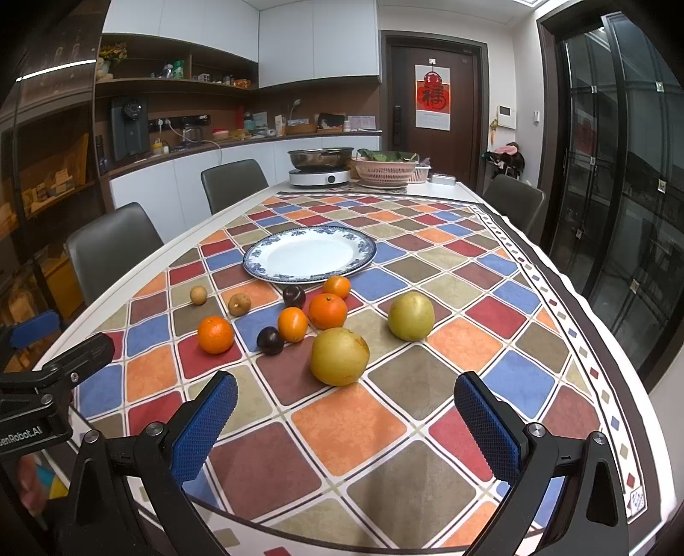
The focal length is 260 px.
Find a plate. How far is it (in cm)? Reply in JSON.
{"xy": [273, 274], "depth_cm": 36.5}
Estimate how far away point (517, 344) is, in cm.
25.0
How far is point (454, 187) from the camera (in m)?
1.032
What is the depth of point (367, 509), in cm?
12.9
